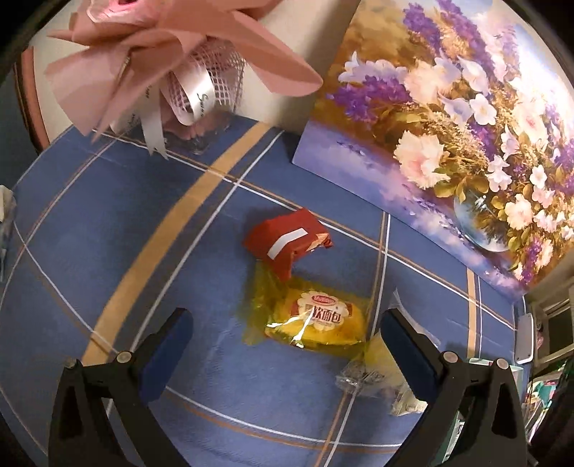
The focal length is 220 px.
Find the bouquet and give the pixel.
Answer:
[151,54]

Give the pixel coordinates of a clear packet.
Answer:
[362,377]

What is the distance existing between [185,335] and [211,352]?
84mm

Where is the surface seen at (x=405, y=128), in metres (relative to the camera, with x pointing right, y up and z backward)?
(0.144, 0.141, -0.209)

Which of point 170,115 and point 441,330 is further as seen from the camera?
point 441,330

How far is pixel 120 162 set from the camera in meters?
0.23

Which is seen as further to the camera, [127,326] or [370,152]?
[370,152]

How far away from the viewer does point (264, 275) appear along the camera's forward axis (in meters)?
0.19

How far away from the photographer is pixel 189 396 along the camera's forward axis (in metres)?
0.14

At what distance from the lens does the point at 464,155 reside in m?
0.19

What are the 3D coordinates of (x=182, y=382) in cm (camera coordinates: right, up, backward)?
(-8.6, -11.3, -14.3)

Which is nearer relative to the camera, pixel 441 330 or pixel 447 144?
pixel 447 144

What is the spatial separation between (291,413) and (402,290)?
18.6 cm

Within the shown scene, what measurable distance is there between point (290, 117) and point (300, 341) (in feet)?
1.08

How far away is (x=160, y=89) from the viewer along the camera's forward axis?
151mm

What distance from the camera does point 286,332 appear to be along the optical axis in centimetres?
15.6

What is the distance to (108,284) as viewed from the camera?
16.0cm

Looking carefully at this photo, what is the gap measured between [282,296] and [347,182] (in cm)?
19.5

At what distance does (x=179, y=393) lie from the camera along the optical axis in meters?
0.14
